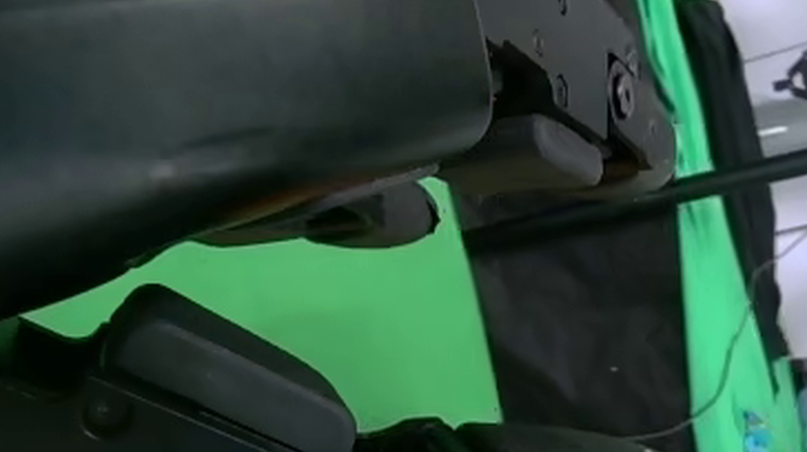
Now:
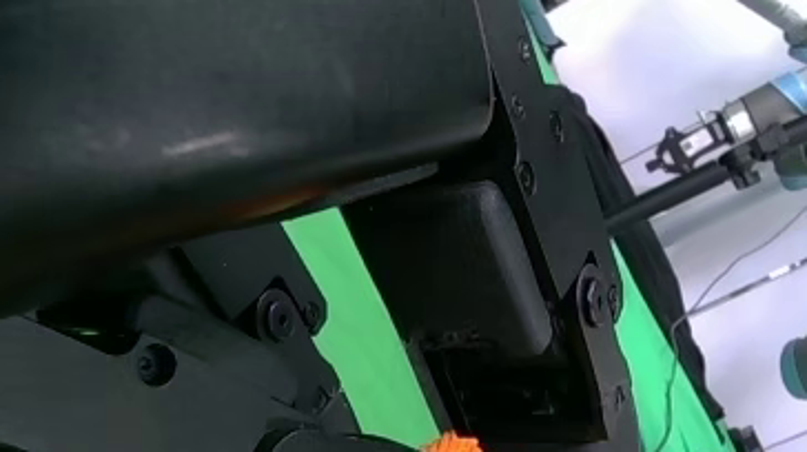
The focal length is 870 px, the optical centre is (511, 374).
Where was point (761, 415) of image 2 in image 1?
out of view
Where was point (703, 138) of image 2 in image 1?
out of view
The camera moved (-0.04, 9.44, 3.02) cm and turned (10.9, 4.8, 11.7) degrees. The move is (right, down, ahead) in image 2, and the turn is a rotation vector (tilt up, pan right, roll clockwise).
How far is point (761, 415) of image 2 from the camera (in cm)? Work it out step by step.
Match in image 1: out of view, so can't triangulate
Estimated depth ~ 206.5 cm
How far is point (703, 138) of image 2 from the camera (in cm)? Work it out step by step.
Match in image 1: out of view, so can't triangulate
Estimated depth ~ 144.9 cm
